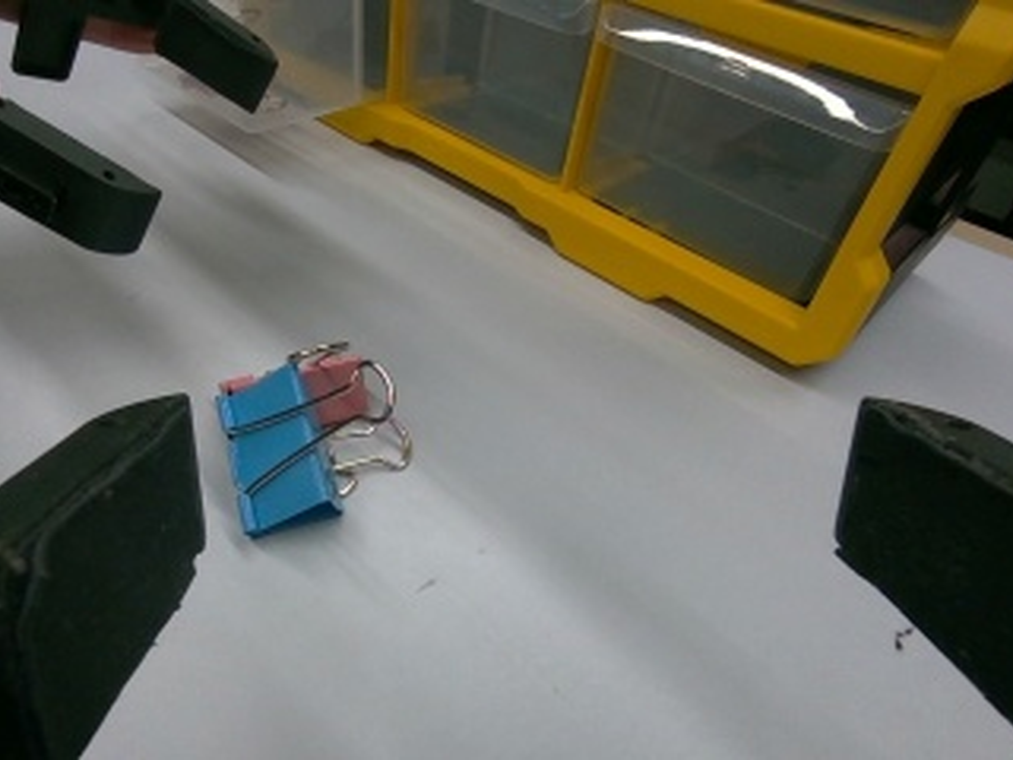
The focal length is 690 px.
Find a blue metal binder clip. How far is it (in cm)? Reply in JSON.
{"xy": [292, 479], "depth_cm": 18.8}
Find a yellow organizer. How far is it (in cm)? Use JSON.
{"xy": [707, 134], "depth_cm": 26.5}
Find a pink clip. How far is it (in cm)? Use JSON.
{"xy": [330, 375], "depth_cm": 21.2}
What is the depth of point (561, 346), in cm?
27.1
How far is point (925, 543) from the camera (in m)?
0.080
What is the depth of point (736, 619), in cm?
18.7
